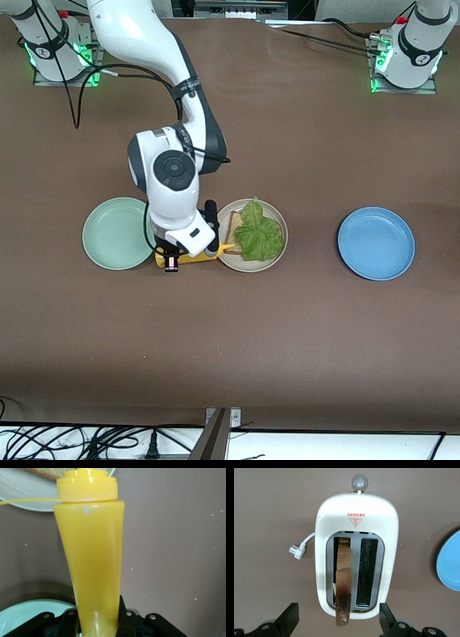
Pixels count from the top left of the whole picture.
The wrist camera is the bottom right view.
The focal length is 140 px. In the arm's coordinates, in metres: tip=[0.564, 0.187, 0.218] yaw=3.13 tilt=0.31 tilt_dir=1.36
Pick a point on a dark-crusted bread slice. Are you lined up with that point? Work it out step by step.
Dark-crusted bread slice: pixel (342, 580)
Where the gripper would land: (339, 605)
Offset right in the image ≈ 0.005 m
Offset up in the image ≈ 0.030 m
Image right, in the arm's axes = (cos(yaw), sin(yaw)) = (cos(3.13), sin(3.13)) = (-1.000, 0.012)
Image up, in the arm's axes = (-sin(yaw), cos(yaw)) = (-0.012, -1.000)
Move = offset right · image right + offset up · image up = 0.005 · (-1.000, 0.012) + 0.030 · (-0.012, -1.000) = (-0.005, -0.030) m
Target = tip + move = (0.564, 0.187) + (-0.005, -0.030) = (0.559, 0.157) m
Distance to move = √((-0.005)² + (-0.030)²) = 0.030 m
Lined up (within 0.02 m)? 0.030 ≥ 0.02, so no
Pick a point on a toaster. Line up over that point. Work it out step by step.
Toaster: pixel (355, 513)
Where the gripper would land: (339, 605)
Offset right in the image ≈ 0.020 m
Offset up in the image ≈ 0.099 m
Image right, in the arm's axes = (cos(yaw), sin(yaw)) = (cos(3.13), sin(3.13)) = (-1.000, 0.012)
Image up, in the arm's axes = (-sin(yaw), cos(yaw)) = (-0.012, -1.000)
Move = offset right · image right + offset up · image up = 0.020 · (-1.000, 0.012) + 0.099 · (-0.012, -1.000) = (-0.021, -0.099) m
Target = tip + move = (0.564, 0.187) + (-0.021, -0.099) = (0.543, 0.088) m
Distance to move = √((-0.021)² + (-0.099)²) = 0.101 m
Lined up before the move (within 0.02 m)? 0.101 ≥ 0.02, so no
